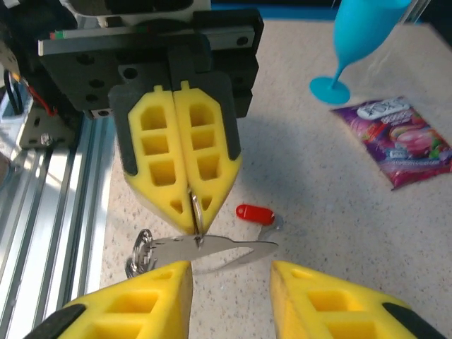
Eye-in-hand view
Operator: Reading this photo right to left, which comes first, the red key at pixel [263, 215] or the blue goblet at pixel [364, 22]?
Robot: the blue goblet
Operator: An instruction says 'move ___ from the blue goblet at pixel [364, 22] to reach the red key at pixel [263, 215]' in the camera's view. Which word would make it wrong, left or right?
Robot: right
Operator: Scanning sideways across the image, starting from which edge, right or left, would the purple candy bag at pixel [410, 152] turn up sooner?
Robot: right
